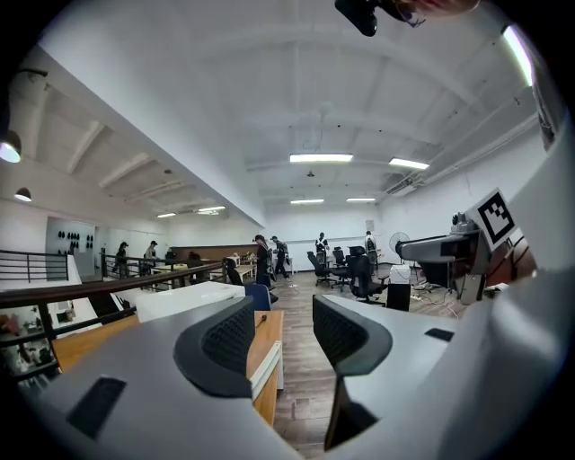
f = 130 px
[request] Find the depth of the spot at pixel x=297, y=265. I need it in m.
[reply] 5.57 meters.
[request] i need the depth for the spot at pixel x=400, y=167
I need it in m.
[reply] Somewhere near 3.28 meters.
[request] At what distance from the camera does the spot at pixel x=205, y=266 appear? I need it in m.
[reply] About 1.69 meters from the camera.
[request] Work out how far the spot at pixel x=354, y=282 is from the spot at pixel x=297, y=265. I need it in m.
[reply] Around 3.61 meters, point to point.
